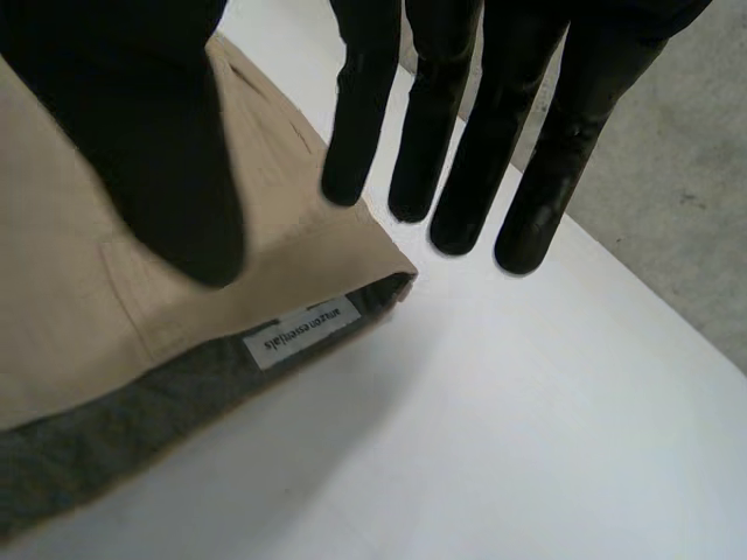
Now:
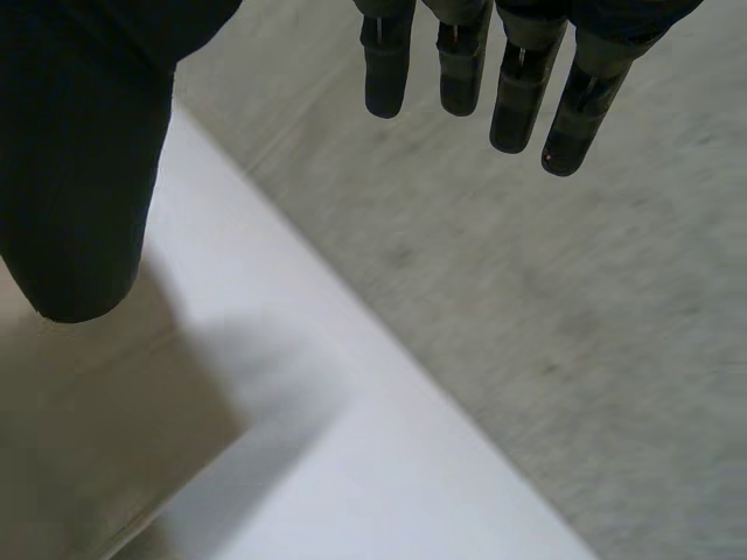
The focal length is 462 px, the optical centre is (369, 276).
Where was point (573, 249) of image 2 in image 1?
[716, 80]
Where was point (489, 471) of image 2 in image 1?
[621, 285]
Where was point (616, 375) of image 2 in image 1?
out of view
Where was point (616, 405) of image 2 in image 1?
out of view
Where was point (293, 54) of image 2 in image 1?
out of view
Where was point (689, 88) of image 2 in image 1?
out of view
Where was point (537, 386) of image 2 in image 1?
[672, 215]
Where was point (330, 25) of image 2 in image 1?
out of view
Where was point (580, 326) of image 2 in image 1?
[719, 156]
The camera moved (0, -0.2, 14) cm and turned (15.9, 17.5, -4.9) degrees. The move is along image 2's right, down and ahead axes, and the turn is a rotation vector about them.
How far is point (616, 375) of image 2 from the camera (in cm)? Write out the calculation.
Same point in image 1: out of view, so can't triangulate
Depth ≈ 47.8 cm
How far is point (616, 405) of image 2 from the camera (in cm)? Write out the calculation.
Same point in image 1: out of view, so can't triangulate
Depth ≈ 48.0 cm
